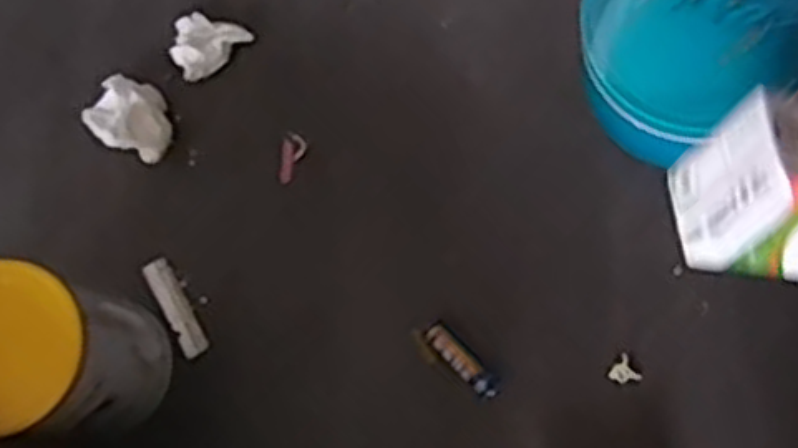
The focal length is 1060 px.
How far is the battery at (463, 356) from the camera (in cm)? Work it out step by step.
Edge pixels: (425, 328), (494, 397)
Actual span ≈ 5.2 cm
Apparent span = √((494 − 425)² + (397 − 328)²) = 98 px
Distance = focal length × actual span / apparent span = 1060 × 5.2 / 98 = 56.2 cm
